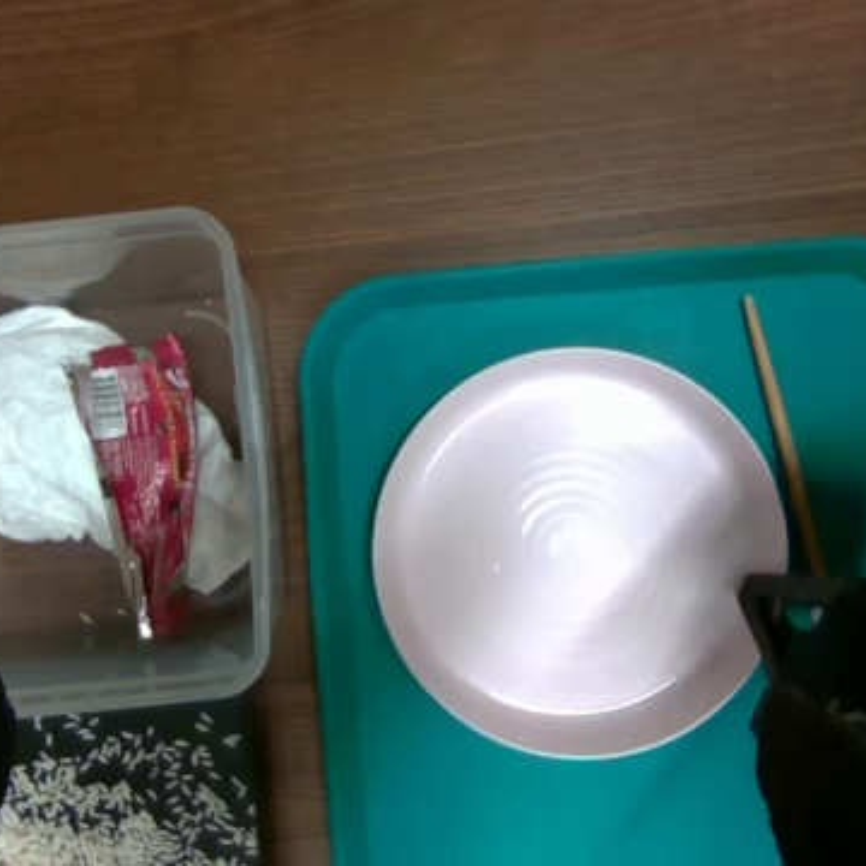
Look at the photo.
Input: In this image, is the pink plate located at x=583, y=506 less than 500 mm from the tips of the fingers?
Output: Yes
